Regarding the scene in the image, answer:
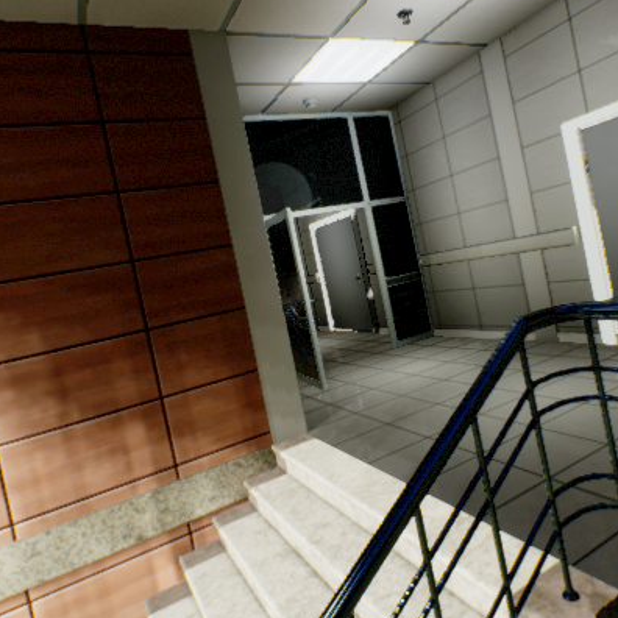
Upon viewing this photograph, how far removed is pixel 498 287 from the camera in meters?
5.84

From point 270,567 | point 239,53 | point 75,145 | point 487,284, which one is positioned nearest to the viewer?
point 270,567

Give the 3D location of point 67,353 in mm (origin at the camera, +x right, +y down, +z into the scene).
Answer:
(-1591, 279, 3486)

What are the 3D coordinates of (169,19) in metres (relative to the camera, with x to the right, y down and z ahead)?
(-1.01, -2.13, 3.60)

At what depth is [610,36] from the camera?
13.1 feet

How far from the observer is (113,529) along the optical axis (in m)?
3.57

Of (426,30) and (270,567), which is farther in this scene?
(426,30)

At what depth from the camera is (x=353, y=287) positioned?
8.99 m

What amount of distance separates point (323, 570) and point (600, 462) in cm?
156

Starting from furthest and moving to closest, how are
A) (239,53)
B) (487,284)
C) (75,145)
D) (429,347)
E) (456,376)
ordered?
(429,347) → (487,284) → (456,376) → (239,53) → (75,145)

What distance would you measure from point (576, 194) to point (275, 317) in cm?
315

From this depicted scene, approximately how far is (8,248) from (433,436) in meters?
3.06

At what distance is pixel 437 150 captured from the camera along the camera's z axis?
6.22m

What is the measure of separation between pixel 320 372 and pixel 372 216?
249cm

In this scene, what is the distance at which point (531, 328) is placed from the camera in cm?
166

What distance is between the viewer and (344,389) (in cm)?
527

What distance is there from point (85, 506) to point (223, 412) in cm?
105

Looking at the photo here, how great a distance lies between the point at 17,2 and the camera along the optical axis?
313cm

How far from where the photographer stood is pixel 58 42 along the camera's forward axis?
3.46 metres

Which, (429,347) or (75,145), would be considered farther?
(429,347)

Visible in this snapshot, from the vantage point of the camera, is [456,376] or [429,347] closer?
[456,376]

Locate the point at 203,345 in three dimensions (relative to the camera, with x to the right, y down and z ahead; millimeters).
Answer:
(-776, 259, 3847)

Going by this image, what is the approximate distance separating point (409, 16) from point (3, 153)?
3.34 meters
